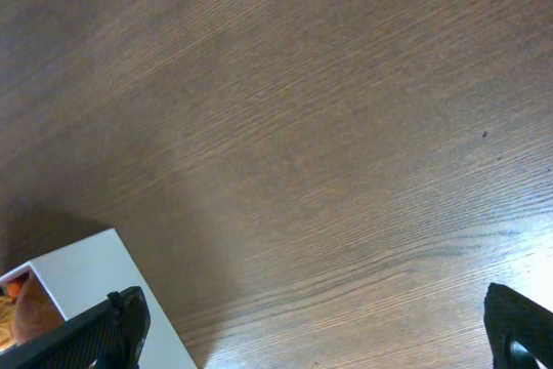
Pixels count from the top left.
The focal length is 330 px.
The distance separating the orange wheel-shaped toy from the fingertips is 385 mm.
